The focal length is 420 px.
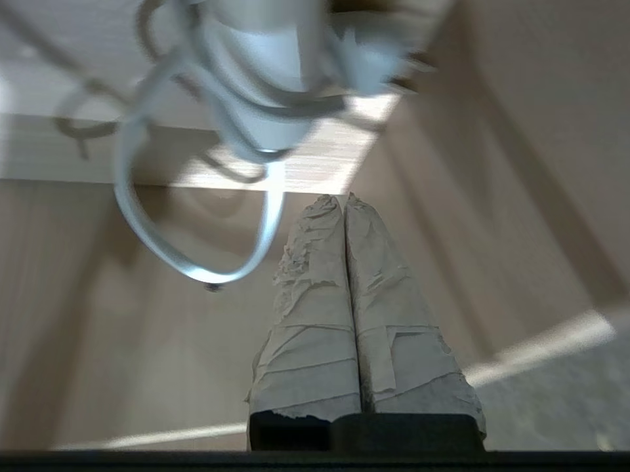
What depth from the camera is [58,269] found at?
0.605ft

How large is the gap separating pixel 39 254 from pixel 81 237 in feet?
0.061

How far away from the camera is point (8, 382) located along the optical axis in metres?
0.158

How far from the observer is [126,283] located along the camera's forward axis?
0.189 meters

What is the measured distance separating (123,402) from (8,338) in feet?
0.181

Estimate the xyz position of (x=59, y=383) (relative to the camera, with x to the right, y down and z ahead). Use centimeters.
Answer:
(-10.0, 5.8, 16.2)

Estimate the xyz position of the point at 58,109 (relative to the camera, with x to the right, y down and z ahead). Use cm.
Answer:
(-10.8, -5.3, 17.4)

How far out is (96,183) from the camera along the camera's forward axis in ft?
0.694

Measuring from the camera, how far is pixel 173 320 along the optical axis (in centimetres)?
18.7

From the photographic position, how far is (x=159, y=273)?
196mm

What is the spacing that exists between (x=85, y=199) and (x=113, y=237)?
0.085 feet

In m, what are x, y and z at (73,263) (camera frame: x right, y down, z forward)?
(-0.109, 0.012, 0.188)

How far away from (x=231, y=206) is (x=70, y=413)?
0.378ft

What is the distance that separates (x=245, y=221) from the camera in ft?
0.718

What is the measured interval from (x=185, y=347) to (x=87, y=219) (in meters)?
0.078

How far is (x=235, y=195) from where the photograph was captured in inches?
8.80

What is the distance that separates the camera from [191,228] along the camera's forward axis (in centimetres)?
20.8

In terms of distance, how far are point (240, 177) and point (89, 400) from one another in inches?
4.86
